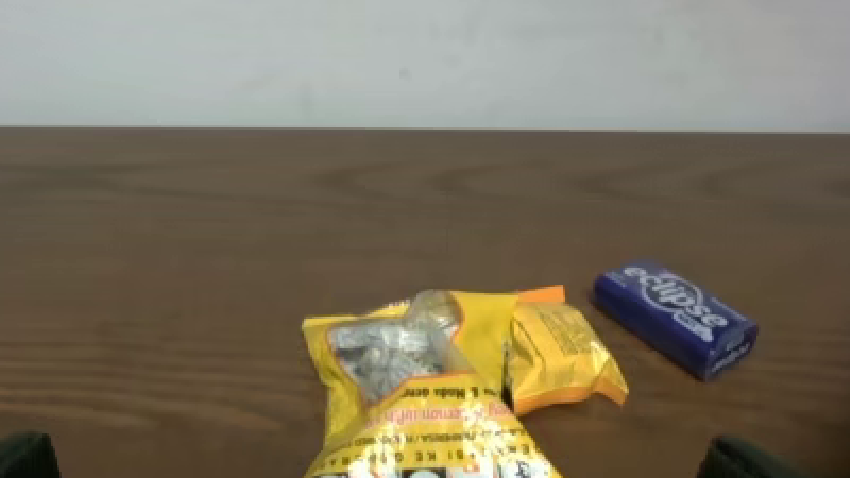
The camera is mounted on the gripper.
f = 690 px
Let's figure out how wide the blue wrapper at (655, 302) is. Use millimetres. Roughly 41 mm.
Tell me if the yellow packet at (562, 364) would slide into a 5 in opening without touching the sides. Yes
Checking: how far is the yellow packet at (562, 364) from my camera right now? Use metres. The depth is 0.317 m.
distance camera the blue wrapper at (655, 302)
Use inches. I'd estimate 14.1 in.
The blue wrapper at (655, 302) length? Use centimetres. I'd guess 7.6 cm.
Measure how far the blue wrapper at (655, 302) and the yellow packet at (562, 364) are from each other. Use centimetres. It comes to 7.7 cm.
